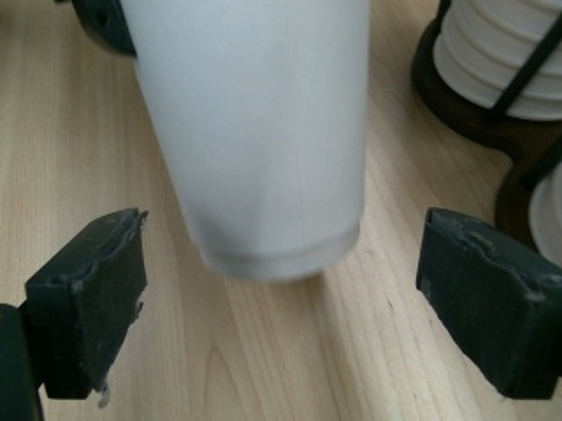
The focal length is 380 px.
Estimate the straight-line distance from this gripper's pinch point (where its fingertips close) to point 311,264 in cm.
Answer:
1.7

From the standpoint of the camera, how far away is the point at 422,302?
17.2cm

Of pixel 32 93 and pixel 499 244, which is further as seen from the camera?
pixel 32 93

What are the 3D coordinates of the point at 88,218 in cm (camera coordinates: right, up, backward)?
(-10.3, -0.4, -19.6)

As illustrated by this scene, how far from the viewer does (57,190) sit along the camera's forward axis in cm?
20.5

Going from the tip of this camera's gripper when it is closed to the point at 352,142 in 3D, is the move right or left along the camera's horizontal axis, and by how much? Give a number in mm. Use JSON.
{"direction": "right", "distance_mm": 21}

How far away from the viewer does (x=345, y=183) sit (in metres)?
0.117

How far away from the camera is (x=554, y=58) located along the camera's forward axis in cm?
16.3

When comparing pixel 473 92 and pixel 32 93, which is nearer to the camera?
pixel 473 92

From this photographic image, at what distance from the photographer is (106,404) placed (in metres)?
0.155

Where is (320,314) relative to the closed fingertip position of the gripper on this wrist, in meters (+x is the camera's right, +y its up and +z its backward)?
(0.018, -0.040, -0.058)

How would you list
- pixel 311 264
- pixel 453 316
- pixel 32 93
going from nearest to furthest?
pixel 453 316
pixel 311 264
pixel 32 93

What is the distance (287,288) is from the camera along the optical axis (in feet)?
0.580

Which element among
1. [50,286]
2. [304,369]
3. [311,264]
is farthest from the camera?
[304,369]

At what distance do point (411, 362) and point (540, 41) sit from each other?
0.138 metres

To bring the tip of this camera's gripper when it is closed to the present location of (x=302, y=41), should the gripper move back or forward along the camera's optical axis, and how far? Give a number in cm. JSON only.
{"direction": "back", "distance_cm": 2.1}

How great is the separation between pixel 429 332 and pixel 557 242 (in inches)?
2.38

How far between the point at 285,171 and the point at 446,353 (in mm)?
112

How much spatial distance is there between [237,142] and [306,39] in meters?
0.030

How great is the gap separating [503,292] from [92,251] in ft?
0.252

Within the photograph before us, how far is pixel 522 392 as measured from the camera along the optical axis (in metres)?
0.072

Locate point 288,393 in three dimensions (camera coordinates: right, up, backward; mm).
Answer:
(3, -76, -157)

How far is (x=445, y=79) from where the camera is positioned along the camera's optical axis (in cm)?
20.7

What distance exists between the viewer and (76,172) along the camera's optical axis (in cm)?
20.9

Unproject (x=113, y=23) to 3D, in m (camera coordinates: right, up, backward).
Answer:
(-0.045, 0.050, -0.099)

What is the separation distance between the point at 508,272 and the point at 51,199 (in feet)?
0.704
